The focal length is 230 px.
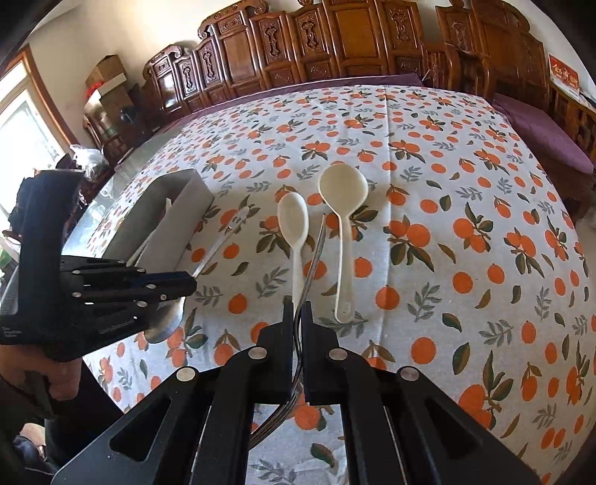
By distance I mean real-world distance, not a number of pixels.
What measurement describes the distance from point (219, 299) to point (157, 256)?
0.10 metres

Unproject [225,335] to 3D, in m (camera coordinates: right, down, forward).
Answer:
(-0.066, 0.078, 0.196)

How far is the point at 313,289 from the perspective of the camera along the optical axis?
20.1cm

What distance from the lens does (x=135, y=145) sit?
54.98 inches

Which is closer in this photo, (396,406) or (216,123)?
(396,406)

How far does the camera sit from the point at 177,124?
4.244ft

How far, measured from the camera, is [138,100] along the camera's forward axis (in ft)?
4.42

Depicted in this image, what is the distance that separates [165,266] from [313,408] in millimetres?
227

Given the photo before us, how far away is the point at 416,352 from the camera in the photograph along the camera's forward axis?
0.15 m

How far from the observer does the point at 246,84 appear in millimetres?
1128

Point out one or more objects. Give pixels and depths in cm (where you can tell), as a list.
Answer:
- grey tray [175,209]: 25.7 cm
- metal fork [315,254]
- orange-print cloth [466,231]: 18.8 cm

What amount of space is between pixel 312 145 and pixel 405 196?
18.3cm

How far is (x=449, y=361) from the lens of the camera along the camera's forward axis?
0.434ft

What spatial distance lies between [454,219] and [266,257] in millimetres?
205

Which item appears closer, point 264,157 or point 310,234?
point 310,234

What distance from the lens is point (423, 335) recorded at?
15.1cm

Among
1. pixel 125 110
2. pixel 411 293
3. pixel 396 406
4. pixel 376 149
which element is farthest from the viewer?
pixel 125 110

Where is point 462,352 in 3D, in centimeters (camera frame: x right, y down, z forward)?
(12.9, 7.9, 13.2)
